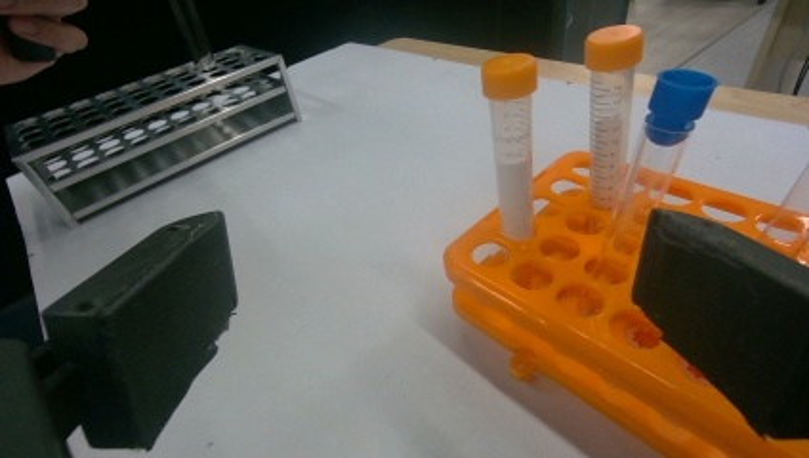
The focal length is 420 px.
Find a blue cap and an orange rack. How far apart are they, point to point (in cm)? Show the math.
Blue cap: pixel (684, 88), depth ≈ 12.0 cm
Orange rack: pixel (563, 317), depth ≈ 16.1 cm
Gap across the image ≈ 7.8 cm
Depth gap = 16.1 - 12.0 = 4.1 cm
Distance = sqrt(gap across the image^2 + depth gap^2) = sqrt(7.8^2 + 4.1^2) = 8.8 cm
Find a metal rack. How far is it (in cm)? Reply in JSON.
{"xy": [100, 147], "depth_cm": 38.7}
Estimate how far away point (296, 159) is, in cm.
39.8
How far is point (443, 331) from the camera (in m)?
0.22
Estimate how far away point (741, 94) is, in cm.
40.3
